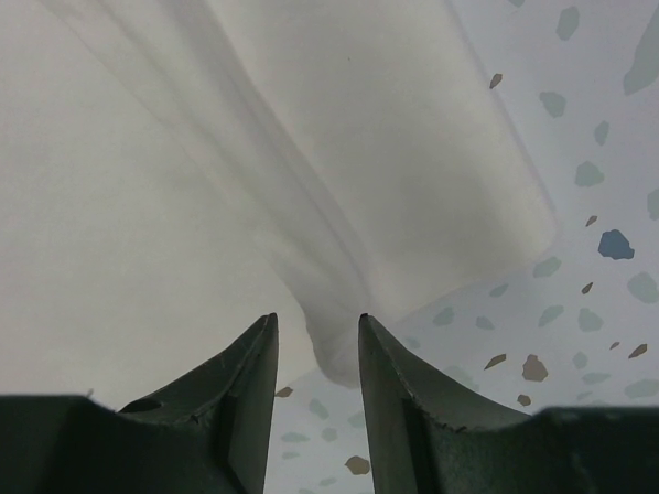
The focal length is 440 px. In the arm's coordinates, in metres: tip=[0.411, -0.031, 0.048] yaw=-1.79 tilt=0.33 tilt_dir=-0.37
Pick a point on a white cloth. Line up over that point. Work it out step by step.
White cloth: at (342, 127)
Going straight down, the gripper lands at: (313, 267)
Offset right in the image: about 0.011 m
Offset up in the image: about 0.058 m
Image right, in the arm's axes = (cos(yaw), sin(yaw)) = (cos(-1.79), sin(-1.79)) = (-0.217, -0.976)
Image up, in the arm's axes = (-sin(yaw), cos(yaw)) = (0.976, -0.217)
Move = offset right * image right + offset up * image up = 0.011 * (-0.217, -0.976) + 0.058 * (0.976, -0.217) = (0.054, -0.023) m
Goal = tip + move = (0.411, -0.031) + (0.054, -0.023) = (0.465, -0.054) m
Length of the move = sqrt(0.054^2 + (-0.023)^2) = 0.059 m
Lined up before moving (within 0.02 m)? 0.059 >= 0.02, so no
